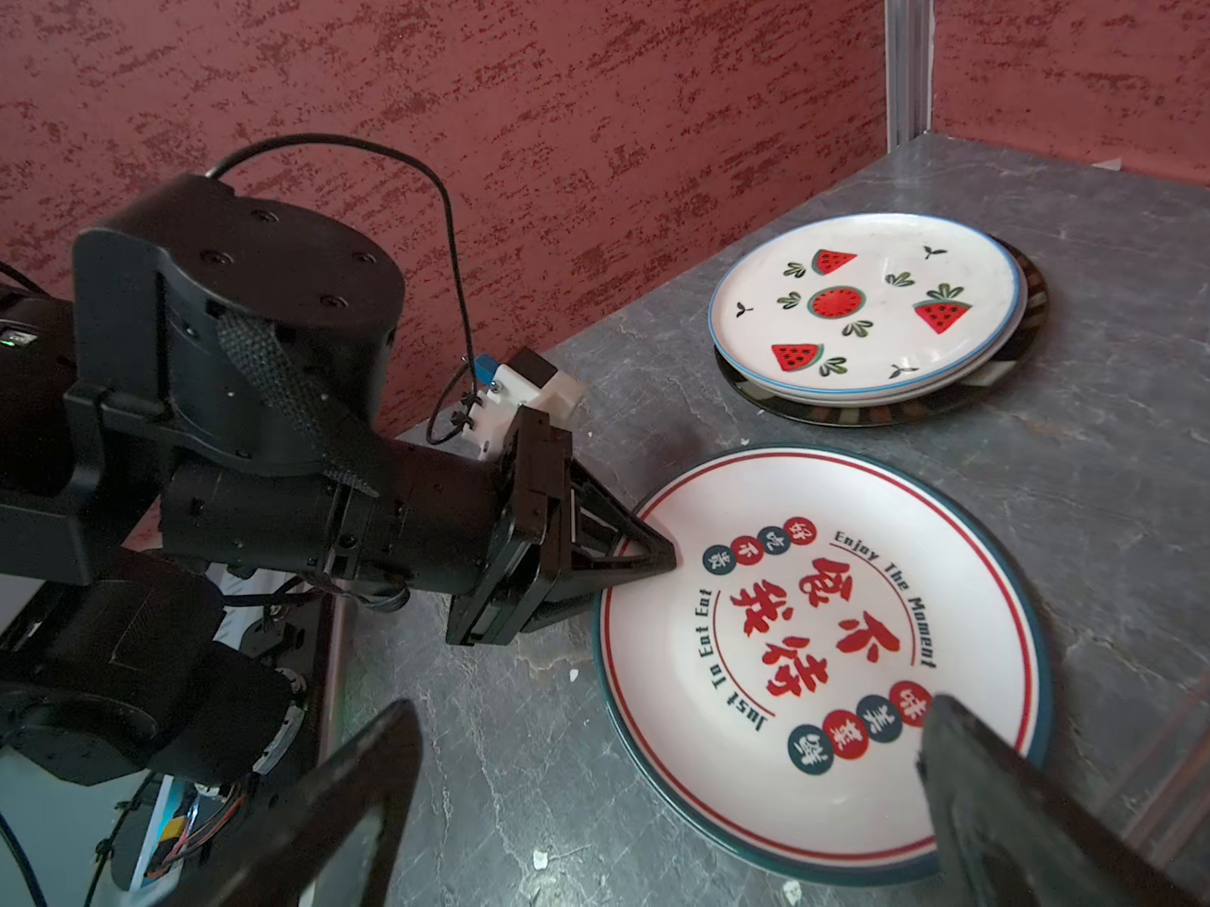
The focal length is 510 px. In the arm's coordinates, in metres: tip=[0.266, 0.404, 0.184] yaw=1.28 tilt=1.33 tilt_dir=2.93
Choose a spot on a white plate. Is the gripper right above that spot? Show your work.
White plate: at (769, 707)
Where the gripper would land: (786, 890)
Error right in the image ≈ 0.003 m
Error up in the image ≈ 0.064 m
Image right, in the arm's axes = (cos(yaw), sin(yaw)) = (cos(1.28), sin(1.28)) = (0.287, 0.958)
Image up, in the arm's axes = (-sin(yaw), cos(yaw)) = (-0.958, 0.287)
Move = error right × image right + error up × image up = 0.003 × (0.287, 0.958) + 0.064 × (-0.958, 0.287) = (-0.060, 0.021) m
Goal = tip + move = (0.266, 0.404) + (-0.060, 0.021) = (0.206, 0.425) m
Distance to move = √((-0.060)² + 0.021²) = 0.064 m
Lined up (within 0.02 m)? 0.064 ≥ 0.02, so no
